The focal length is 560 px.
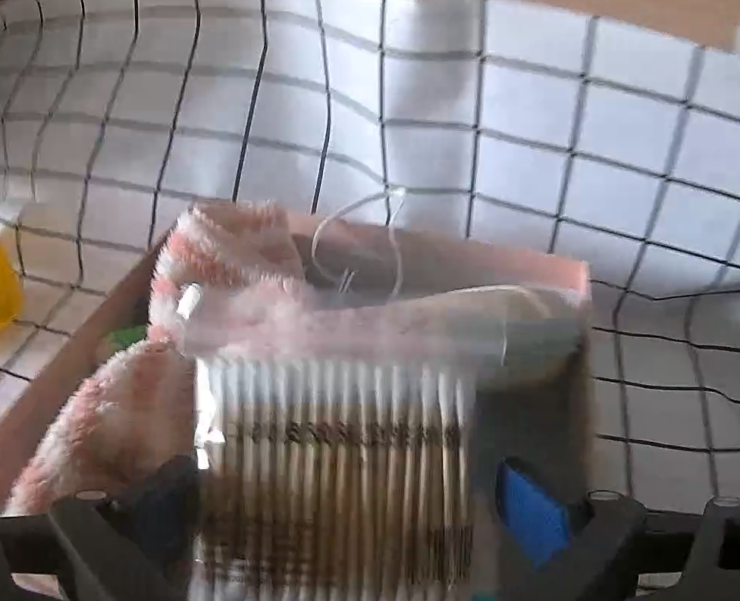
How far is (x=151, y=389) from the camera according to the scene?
0.165 meters

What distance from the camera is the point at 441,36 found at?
0.796ft

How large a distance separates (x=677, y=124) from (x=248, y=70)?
0.775 feet

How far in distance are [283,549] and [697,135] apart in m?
0.239

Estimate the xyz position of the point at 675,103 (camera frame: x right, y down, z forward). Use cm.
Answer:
(13.5, -8.9, 22.1)

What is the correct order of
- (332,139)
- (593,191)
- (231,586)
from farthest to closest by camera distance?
1. (332,139)
2. (593,191)
3. (231,586)

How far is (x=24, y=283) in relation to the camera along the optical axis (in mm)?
340

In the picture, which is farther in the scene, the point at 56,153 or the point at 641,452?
the point at 56,153

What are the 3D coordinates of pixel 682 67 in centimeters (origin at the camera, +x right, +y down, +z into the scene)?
(13.5, -10.3, 20.9)

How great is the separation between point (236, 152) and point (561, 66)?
192mm

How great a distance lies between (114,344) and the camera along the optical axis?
22.1cm

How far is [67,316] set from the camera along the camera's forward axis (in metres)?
0.320

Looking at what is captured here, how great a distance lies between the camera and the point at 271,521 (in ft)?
0.398

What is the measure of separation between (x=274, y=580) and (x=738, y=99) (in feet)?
0.839

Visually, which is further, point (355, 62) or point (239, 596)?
point (355, 62)

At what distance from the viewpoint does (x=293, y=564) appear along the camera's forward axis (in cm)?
11.7

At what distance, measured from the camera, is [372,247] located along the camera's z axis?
25.9 cm
